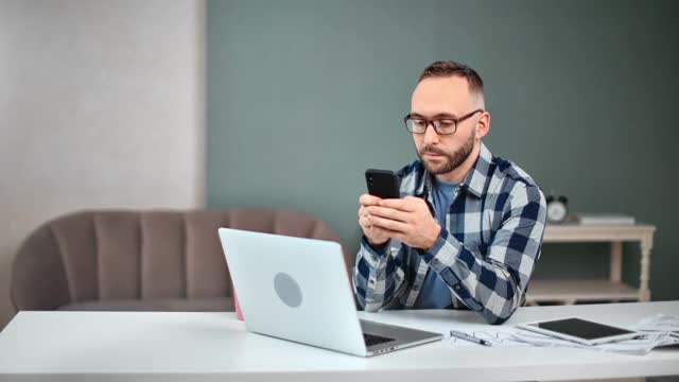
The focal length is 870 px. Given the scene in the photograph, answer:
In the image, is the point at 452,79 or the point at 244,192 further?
the point at 244,192

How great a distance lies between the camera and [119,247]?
4.36 metres

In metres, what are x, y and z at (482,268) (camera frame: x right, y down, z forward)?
(0.36, 0.20, 2.20)

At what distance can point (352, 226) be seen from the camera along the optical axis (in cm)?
480

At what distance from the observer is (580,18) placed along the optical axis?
4887 millimetres

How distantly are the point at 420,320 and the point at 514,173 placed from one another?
0.54 metres

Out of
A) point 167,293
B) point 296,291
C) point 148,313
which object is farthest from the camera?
point 167,293

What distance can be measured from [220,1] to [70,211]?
1.37 metres

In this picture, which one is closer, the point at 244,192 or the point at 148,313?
the point at 148,313

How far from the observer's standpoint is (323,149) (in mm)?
4770

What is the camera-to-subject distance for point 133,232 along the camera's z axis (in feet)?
14.5

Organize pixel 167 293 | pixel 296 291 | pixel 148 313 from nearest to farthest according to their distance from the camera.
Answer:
pixel 296 291 → pixel 148 313 → pixel 167 293

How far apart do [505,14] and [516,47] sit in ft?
0.63

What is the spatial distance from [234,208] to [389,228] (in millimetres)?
2602

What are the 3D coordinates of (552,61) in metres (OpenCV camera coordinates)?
(1.20, -0.73, 4.89)

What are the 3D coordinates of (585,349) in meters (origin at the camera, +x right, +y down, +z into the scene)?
(0.56, 0.36, 1.98)

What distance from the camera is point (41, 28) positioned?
4.50 meters

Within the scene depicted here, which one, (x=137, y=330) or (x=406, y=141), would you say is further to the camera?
(x=406, y=141)

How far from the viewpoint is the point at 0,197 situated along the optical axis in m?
4.51

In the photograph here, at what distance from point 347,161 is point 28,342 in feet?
9.59

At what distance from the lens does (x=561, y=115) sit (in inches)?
193

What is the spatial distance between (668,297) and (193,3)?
10.4 feet

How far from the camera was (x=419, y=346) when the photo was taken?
200cm
